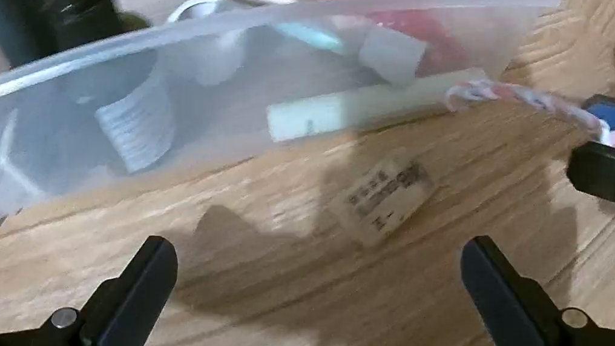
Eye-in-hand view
| the tag real width | 1 inch |
| estimated depth of the bin | 3 inches |
| real distance the tag seen at (383,202) to the bin seen at (34,82) | 5 inches |
